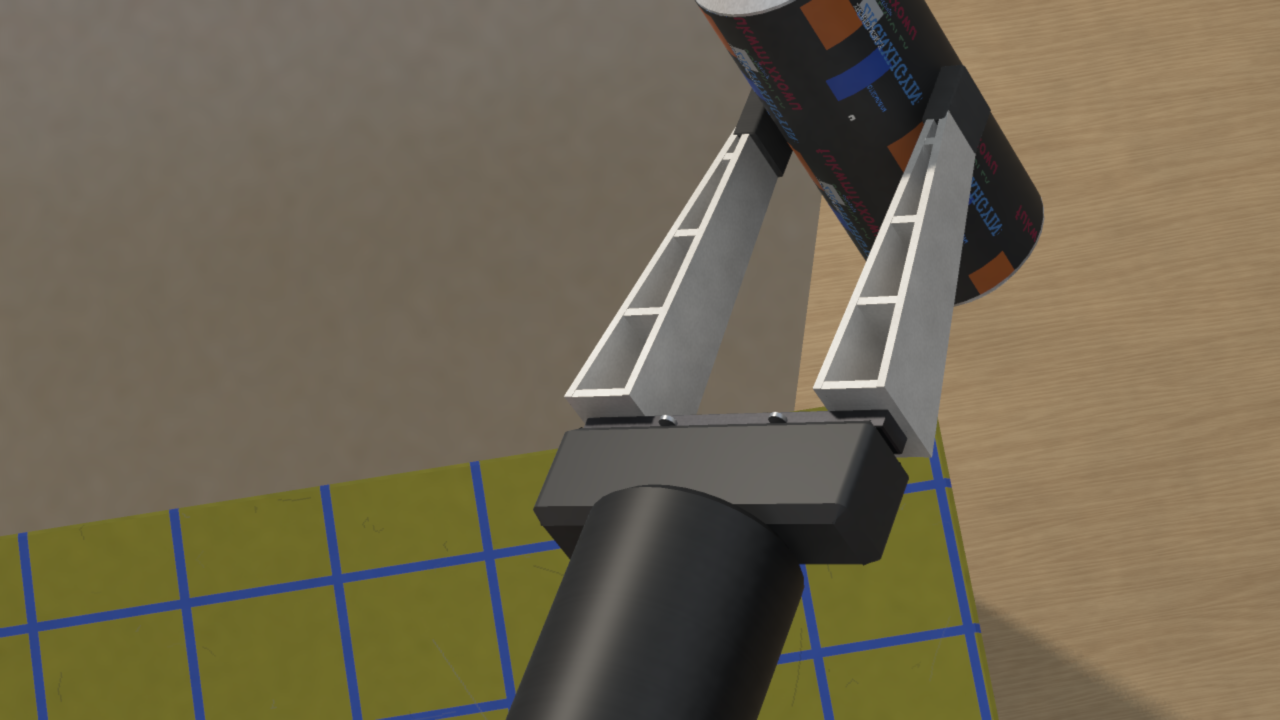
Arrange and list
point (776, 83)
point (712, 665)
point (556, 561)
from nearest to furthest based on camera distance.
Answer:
1. point (712, 665)
2. point (776, 83)
3. point (556, 561)

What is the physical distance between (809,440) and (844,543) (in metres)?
0.029

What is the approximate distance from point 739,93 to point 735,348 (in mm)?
333

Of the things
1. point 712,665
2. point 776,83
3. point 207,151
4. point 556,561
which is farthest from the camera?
point 207,151

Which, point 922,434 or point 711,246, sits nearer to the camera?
point 922,434

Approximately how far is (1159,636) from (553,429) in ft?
1.377

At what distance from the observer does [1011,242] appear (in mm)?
1013

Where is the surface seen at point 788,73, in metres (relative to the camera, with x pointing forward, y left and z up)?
(0.958, -0.040, 0.077)

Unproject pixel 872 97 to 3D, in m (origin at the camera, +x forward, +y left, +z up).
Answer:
(0.964, -0.063, 0.071)

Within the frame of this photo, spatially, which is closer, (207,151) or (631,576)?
(631,576)

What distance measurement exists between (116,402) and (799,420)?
87.6cm

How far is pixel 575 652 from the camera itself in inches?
34.26

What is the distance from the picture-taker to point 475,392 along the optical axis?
1.819 m

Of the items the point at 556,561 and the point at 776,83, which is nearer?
the point at 776,83

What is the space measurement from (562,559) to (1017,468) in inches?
35.42

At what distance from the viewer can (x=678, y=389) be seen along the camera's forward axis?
96.3cm

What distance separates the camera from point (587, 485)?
932 millimetres

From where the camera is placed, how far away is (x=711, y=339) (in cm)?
97.7

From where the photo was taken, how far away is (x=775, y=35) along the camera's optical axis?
3.106 feet

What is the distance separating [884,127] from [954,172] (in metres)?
0.025

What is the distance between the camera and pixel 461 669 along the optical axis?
4.091 ft

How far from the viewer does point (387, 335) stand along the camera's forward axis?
5.632 ft

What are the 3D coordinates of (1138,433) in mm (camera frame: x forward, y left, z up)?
(2130, -299, -44)
